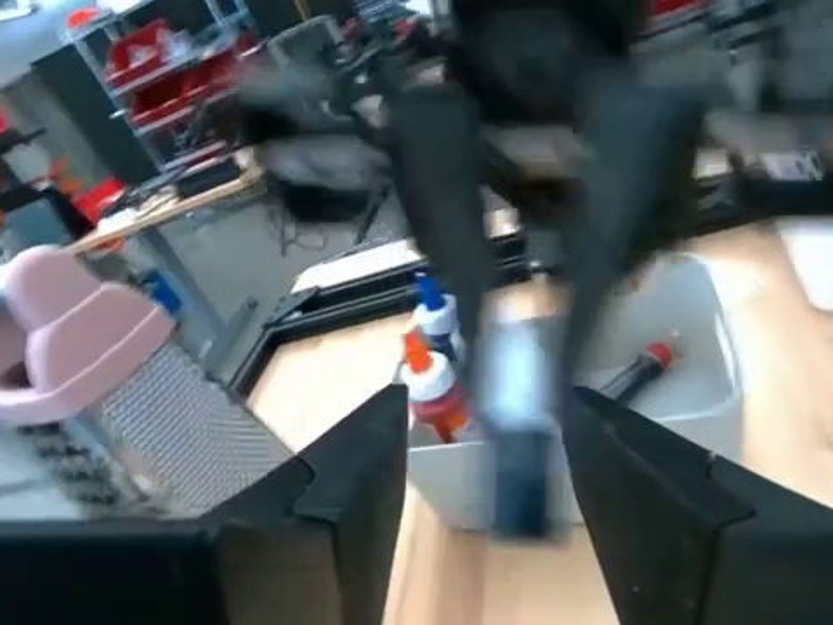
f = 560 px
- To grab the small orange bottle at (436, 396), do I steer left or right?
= left
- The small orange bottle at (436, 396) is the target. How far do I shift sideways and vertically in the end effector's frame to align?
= left by 1.2 cm, down by 9.2 cm
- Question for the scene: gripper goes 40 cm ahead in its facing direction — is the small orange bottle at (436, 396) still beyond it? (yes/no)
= no
